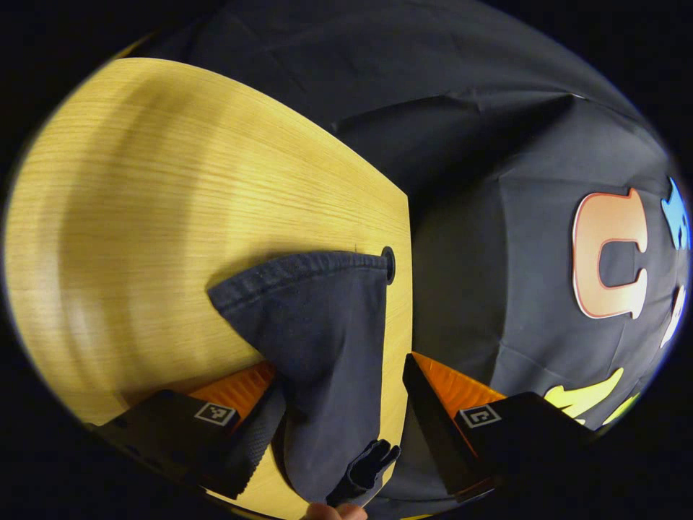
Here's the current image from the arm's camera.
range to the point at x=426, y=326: 405 mm.
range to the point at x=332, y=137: 197 mm.
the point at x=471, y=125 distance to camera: 342 mm.
